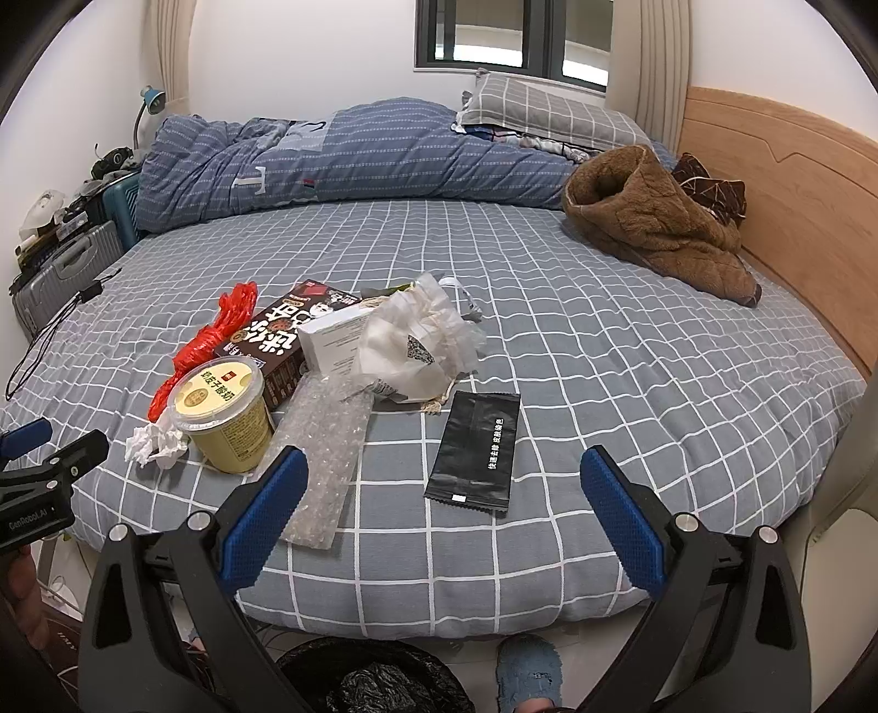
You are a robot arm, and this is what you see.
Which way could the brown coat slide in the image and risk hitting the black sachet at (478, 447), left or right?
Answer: left
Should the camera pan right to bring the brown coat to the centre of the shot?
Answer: yes
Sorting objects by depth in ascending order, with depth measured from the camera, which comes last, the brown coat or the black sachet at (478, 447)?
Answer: the brown coat
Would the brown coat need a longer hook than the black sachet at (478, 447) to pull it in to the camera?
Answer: yes
